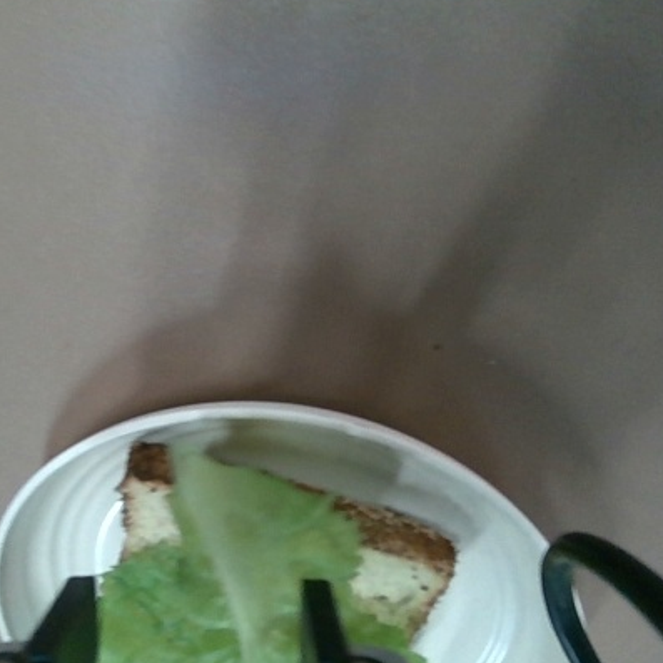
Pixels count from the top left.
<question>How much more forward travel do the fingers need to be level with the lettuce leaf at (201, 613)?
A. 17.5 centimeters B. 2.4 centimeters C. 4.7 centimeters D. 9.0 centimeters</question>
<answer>B</answer>
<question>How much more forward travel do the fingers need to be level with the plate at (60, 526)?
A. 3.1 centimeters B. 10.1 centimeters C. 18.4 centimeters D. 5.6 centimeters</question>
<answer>D</answer>
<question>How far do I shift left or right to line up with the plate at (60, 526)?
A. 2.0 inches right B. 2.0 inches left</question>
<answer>B</answer>
